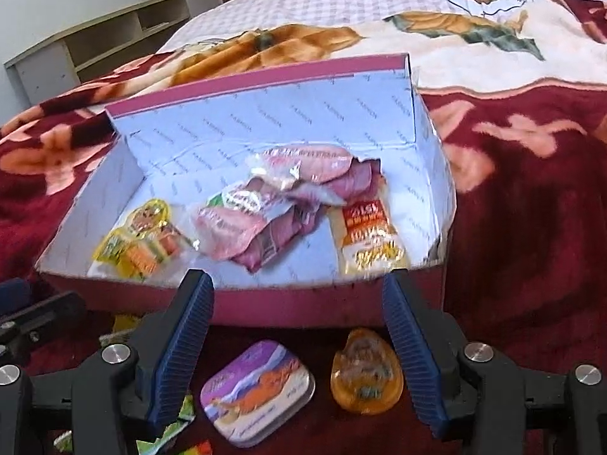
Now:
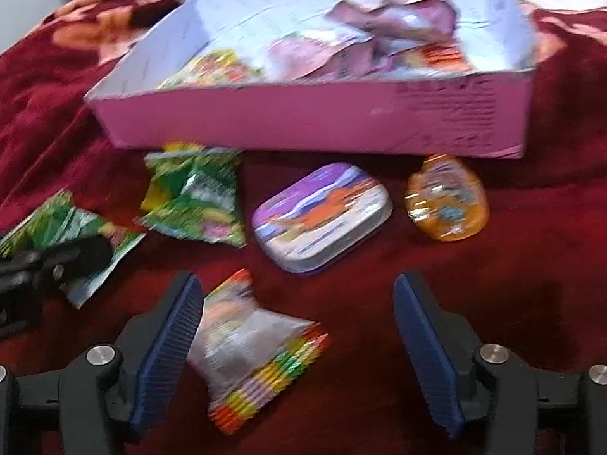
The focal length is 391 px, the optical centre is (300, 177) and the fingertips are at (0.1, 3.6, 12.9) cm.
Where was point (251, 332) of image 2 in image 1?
out of view
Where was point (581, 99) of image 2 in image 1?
[508, 238]
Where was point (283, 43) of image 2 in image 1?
[209, 215]
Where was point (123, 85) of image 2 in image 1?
[66, 253]
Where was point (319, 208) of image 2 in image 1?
[253, 392]
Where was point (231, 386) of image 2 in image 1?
out of view
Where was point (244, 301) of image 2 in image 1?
out of view
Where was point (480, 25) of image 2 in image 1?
[407, 146]
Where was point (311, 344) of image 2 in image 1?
out of view
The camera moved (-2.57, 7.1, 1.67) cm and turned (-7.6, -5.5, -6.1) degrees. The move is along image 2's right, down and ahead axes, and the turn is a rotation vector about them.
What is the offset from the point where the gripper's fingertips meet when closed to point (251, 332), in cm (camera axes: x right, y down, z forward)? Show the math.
Match in image 1: out of view, so can't triangulate
Depth ≈ 12.8 cm
Right of the camera ≈ -1.7 cm
Down from the camera ≈ 5.4 cm
From the fingertips = (right, down, depth) - fingertips = (-1.7, 5.4, 12.8) - (0.1, 3.6, 12.9) = (-1.8, 1.8, -0.1) cm
Would the fingertips close on that exact spot? maybe
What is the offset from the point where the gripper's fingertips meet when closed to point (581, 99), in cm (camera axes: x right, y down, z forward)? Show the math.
Match in image 1: (508, 238)
Lens distortion: too large to triangulate
Depth ≈ 18.9 cm
Right of the camera ≈ 17.1 cm
Down from the camera ≈ -4.7 cm
From the fingertips = (right, down, depth) - fingertips = (17.1, -4.7, 18.9) - (0.1, 3.6, 12.9) = (17.0, -8.3, 6.0) cm
Would the fingertips close on that exact spot? no
